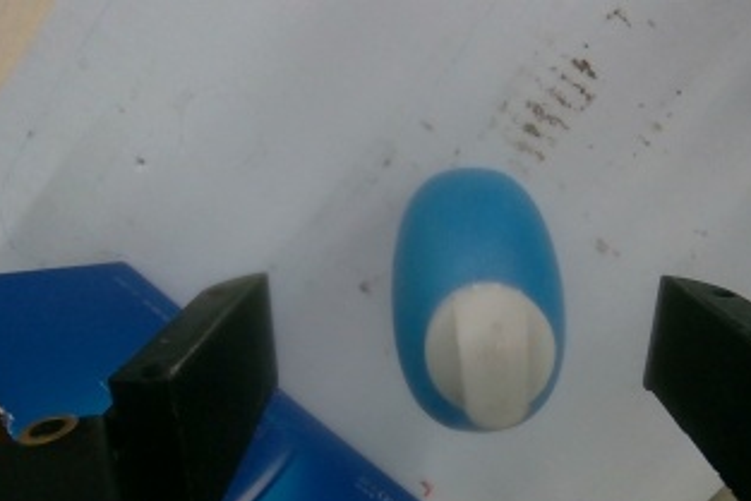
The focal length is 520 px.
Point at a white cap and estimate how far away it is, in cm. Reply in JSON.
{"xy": [490, 341], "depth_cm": 12.4}
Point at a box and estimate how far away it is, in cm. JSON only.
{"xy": [22, 336], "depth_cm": 20.7}
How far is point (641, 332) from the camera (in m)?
0.318
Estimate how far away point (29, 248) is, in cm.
32.6
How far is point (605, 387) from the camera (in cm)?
32.3
